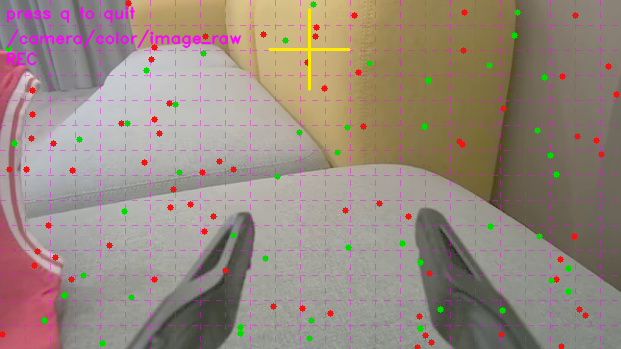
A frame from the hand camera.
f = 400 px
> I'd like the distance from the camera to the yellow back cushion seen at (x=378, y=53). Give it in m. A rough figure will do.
0.63 m
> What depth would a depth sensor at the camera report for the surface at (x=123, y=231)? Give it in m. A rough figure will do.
0.40 m
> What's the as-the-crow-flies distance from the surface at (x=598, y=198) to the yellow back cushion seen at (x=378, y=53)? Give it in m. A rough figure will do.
0.41 m
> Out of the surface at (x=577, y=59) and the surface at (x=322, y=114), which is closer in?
the surface at (x=577, y=59)
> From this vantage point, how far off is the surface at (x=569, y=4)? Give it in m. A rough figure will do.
0.58 m
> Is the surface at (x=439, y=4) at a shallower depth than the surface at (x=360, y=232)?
no
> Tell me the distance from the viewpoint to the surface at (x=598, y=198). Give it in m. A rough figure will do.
0.60 m
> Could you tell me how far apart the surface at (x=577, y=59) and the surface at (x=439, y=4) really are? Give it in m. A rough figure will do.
0.22 m
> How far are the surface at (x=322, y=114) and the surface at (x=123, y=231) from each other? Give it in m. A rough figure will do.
0.47 m
